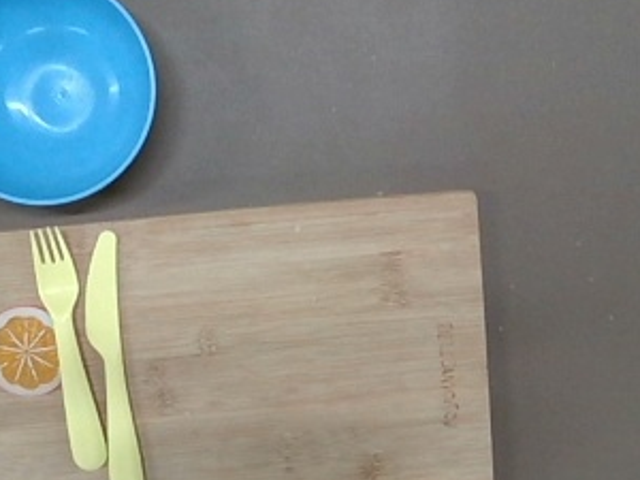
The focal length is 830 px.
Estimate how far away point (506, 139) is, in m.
0.534
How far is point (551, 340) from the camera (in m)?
0.547
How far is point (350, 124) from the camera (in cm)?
53.1
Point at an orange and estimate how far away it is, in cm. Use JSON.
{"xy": [20, 342], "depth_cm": 52.6}
